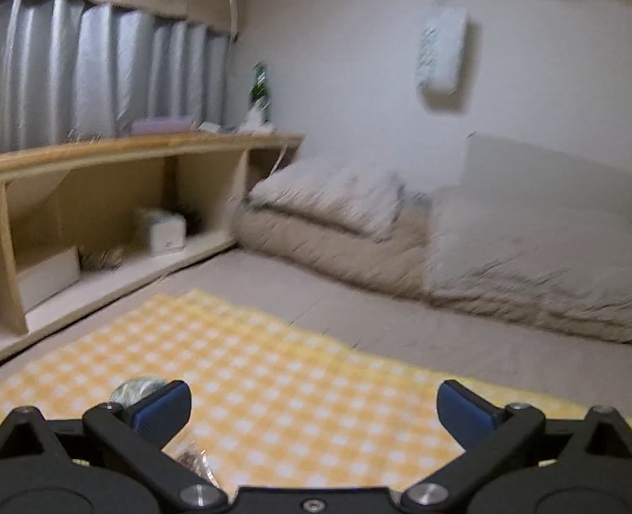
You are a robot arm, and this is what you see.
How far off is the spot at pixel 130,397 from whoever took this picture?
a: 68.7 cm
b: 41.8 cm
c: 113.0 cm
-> b: 41.8 cm
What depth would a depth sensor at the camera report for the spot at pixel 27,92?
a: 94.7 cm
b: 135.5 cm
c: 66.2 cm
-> c: 66.2 cm
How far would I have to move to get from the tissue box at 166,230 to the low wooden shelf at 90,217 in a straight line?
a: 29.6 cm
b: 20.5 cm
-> b: 20.5 cm
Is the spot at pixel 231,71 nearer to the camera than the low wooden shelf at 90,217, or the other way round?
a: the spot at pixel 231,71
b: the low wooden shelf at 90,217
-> b: the low wooden shelf at 90,217
